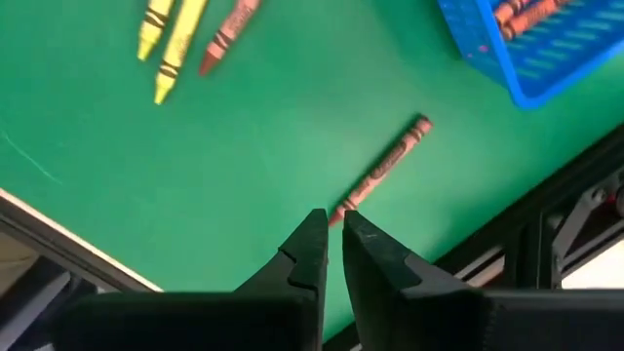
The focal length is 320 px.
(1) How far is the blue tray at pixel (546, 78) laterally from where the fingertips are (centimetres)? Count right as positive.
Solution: +9.3
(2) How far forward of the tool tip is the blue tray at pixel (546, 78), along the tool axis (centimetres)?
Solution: 4.8
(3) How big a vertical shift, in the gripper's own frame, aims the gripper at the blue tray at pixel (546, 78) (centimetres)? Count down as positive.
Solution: -4.6
